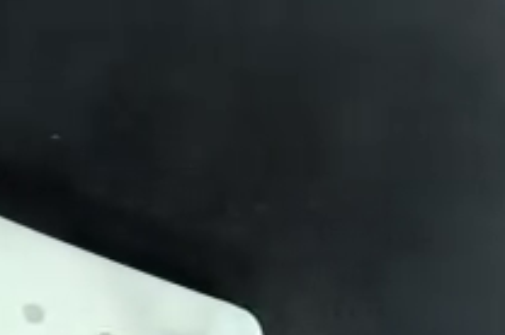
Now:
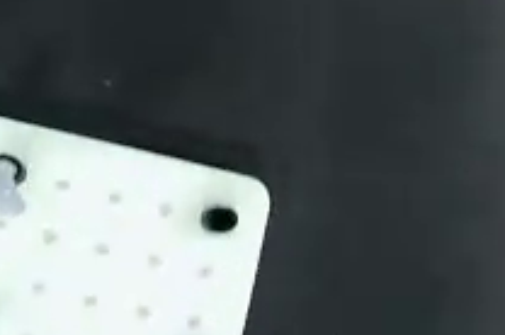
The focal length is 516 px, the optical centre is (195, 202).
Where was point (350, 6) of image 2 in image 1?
[417, 60]
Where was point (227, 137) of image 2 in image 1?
[214, 238]
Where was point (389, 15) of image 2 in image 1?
[466, 80]
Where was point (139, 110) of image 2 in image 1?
[90, 183]
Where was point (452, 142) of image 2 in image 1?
out of view
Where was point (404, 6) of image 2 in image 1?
[485, 69]
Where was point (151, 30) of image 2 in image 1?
[126, 63]
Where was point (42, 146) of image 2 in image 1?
out of view
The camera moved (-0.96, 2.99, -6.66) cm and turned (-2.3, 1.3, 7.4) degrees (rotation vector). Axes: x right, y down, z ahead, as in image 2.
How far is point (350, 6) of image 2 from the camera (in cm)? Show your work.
Match in image 1: (417, 60)
Lens distortion: too large to triangulate
Estimated depth ~ 22.2 cm
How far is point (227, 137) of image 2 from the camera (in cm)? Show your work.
Match in image 1: (214, 238)
Lens distortion: small
With the camera's turn undone = (214, 238) rotated by (2.3, -1.3, -7.4) degrees = (205, 215)
Parallax in y = 215 - 137 = 78 px
Pixels from centre = 215 - 202 = 13 px
Depth = (focal length * move down - pixels from centre * move ahead) / parallax = (516 * 2.99 - 13 * (-6.66)) / 78 = (1542.84 - (-86.58)) / 78 = 1629.42 / 78 = 20.9 cm
